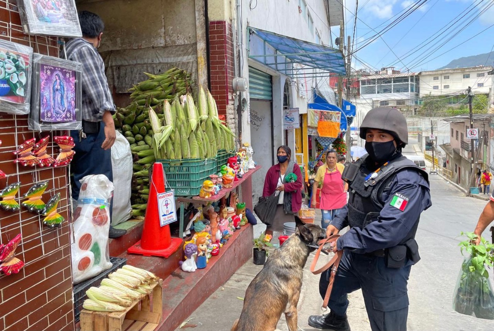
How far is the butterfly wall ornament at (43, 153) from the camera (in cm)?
244.7
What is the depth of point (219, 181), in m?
4.86
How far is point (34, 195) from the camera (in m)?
2.38
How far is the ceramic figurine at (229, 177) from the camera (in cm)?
502.0
